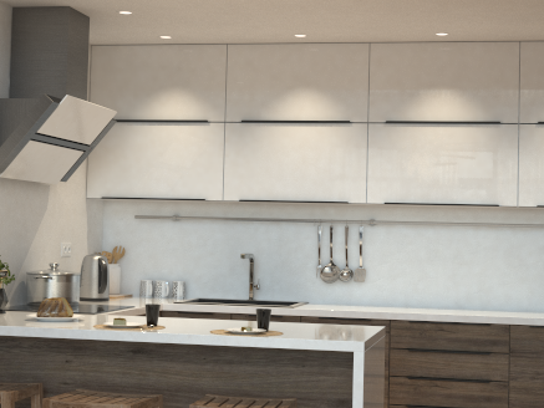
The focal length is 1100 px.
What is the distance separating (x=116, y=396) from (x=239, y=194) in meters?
2.29

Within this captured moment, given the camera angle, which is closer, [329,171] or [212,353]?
[212,353]

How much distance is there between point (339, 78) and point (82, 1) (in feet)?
5.48

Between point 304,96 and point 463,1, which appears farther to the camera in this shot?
point 304,96

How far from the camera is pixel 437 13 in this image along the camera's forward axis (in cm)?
555

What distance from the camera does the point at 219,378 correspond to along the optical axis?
4.65 m

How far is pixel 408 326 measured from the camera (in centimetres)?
607

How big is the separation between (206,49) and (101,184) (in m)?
1.04

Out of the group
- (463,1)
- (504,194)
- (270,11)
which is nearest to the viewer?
(463,1)

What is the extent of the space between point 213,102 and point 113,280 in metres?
1.28

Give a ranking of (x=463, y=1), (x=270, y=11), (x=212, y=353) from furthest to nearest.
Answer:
(x=270, y=11), (x=463, y=1), (x=212, y=353)

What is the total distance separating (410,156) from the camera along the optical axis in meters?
6.37

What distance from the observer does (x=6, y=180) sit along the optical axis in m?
5.68

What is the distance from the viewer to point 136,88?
672 cm

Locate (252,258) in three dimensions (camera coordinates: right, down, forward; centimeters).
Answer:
(-12, 33, 672)

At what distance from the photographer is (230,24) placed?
6.00 m

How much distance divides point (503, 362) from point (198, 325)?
193 centimetres

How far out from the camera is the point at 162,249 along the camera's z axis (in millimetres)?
6983

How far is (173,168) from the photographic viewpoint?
6658 mm

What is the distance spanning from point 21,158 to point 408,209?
94.5 inches

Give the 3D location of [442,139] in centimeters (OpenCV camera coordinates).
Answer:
(98, -37, 634)

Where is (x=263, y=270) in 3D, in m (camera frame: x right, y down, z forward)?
(-0.05, 0.41, 6.85)
